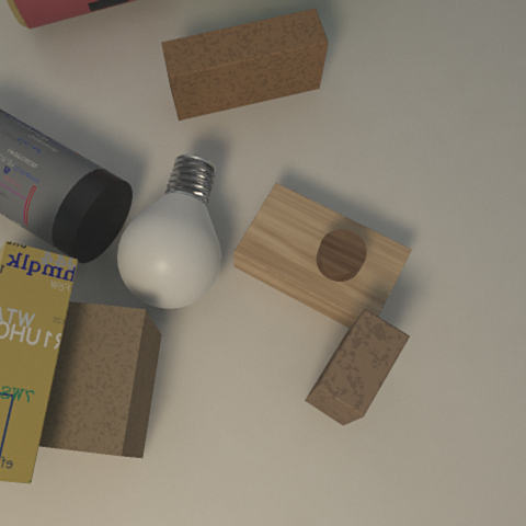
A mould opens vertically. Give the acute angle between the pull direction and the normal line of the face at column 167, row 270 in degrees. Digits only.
34
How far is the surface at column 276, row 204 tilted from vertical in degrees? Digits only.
90
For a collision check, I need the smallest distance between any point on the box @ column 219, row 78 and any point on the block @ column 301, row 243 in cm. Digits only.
7
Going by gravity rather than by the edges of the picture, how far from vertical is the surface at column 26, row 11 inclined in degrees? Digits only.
1
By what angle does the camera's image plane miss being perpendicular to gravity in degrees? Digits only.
19
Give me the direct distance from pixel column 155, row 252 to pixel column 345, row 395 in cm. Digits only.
12
